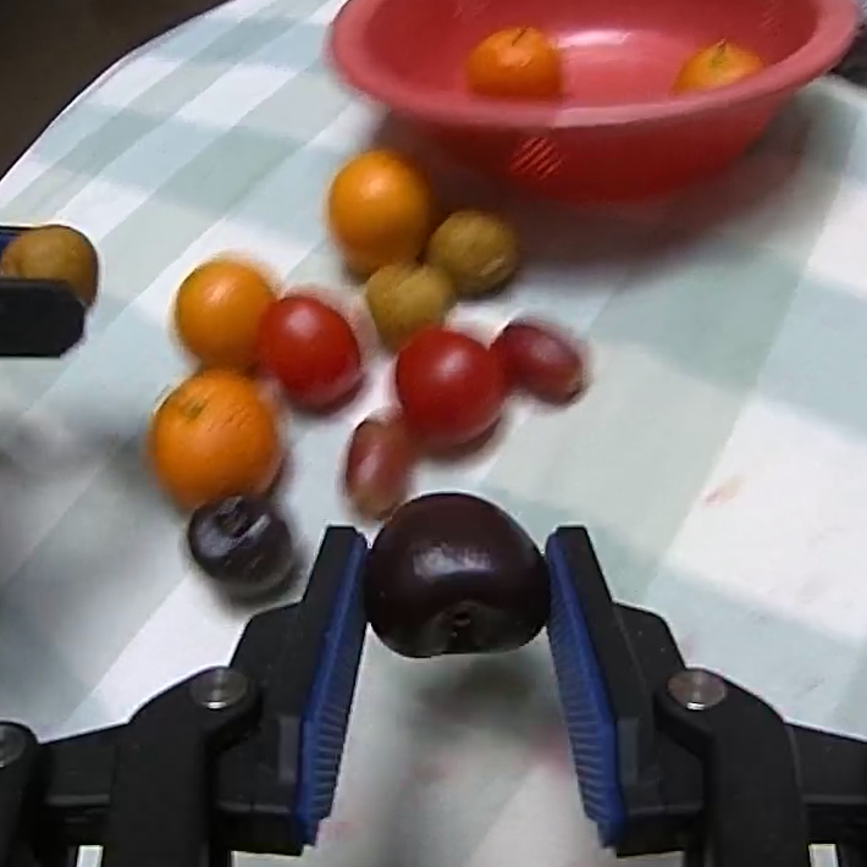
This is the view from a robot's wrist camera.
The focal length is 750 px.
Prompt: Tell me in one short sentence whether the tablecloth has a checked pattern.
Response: Yes, the tablecloth has a checked pattern.

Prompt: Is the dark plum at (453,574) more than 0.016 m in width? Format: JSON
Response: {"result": true}

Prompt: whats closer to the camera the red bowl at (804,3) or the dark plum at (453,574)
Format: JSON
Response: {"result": "dark plum"}

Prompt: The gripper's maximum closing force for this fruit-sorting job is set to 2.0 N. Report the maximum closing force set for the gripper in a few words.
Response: 2.0 N

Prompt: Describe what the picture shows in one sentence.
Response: A gripper with blue-lined jaws holds a dark round fruit above a checked tablecloth, with orange, red, brownish and dark fruits scattered nearby and a red bowl holding orange fruits behind them.

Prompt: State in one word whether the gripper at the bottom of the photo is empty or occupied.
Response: Occupied

